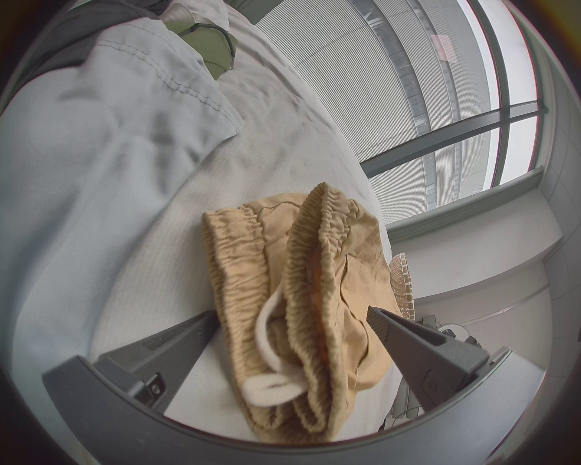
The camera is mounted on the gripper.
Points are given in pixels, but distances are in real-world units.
Measured point to point, pixel (260,90) and pixel (251,168) are 0.173 m apart.
From the lens, pixel (157,303) is about 0.053 m away.
Pixel (157,303) and pixel (262,94) sit about 0.272 m from each other.
Looking at pixel (262,94) and pixel (251,168), the camera sits closer to pixel (251,168).
The difference in camera distance, pixel (407,235) minus pixel (260,90), is 1.468 m.
Seen from the camera, pixel (381,99) lies at a depth of 0.803 m.
